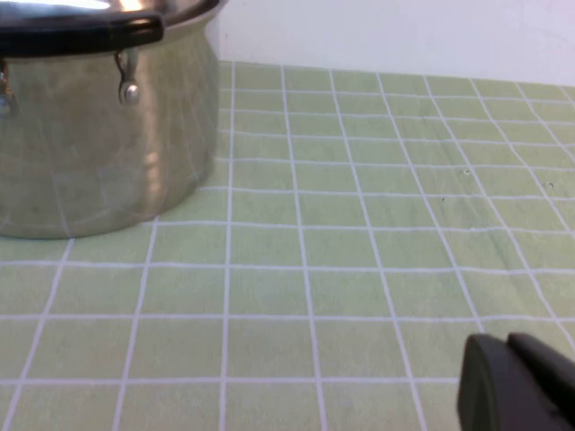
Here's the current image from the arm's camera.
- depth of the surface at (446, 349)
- The camera is 30.4 cm from the surface at (446, 349).
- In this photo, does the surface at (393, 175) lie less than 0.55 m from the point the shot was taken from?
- Yes
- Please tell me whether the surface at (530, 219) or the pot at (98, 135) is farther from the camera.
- The surface at (530, 219) sits farther back.
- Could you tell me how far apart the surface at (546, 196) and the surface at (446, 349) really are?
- About 19.4 cm.
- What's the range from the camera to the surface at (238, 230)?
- Depth: 36.0 cm.
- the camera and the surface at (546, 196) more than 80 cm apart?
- No
